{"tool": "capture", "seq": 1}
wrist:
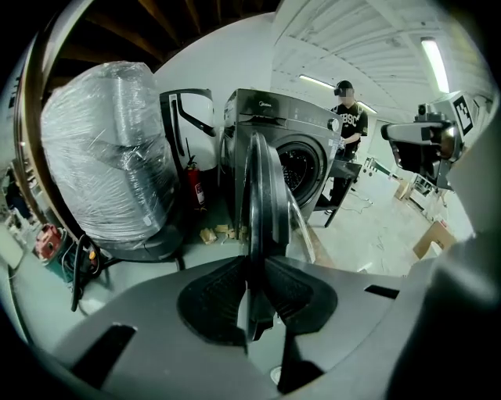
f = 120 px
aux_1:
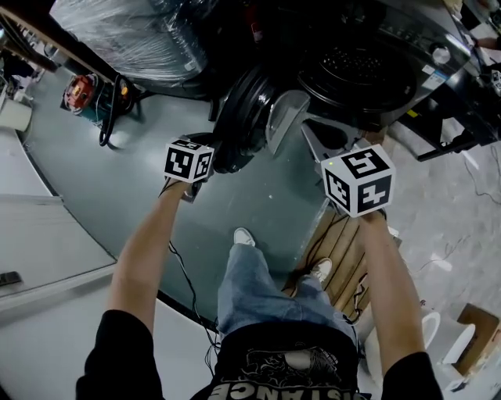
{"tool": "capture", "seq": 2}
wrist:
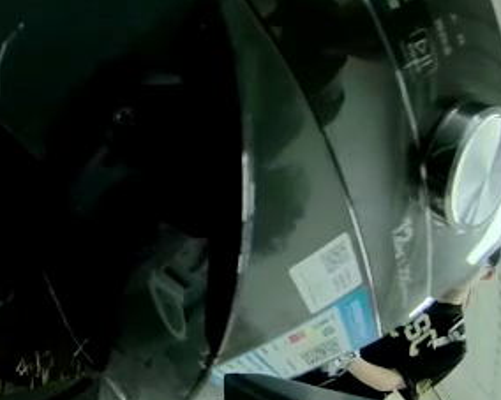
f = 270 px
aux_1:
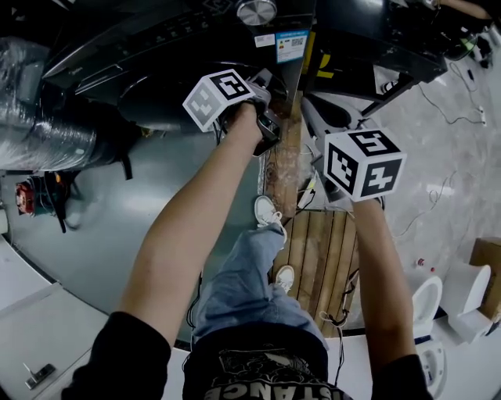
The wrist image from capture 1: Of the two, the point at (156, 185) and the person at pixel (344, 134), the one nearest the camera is the point at (156, 185).
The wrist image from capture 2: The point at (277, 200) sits 11 centimeters from the camera.
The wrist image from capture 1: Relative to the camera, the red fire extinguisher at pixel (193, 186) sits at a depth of 83 centimeters.
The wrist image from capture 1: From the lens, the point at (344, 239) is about 119 centimeters away.
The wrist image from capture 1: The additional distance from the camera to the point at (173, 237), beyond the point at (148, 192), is 16 centimeters.
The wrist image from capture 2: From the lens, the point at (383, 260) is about 14 centimeters away.
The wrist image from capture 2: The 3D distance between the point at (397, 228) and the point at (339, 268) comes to 4 centimeters.
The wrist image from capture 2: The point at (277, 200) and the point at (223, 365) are 11 centimeters apart.
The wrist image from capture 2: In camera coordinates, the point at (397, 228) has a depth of 14 centimeters.
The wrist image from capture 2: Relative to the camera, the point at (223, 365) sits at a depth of 14 centimeters.
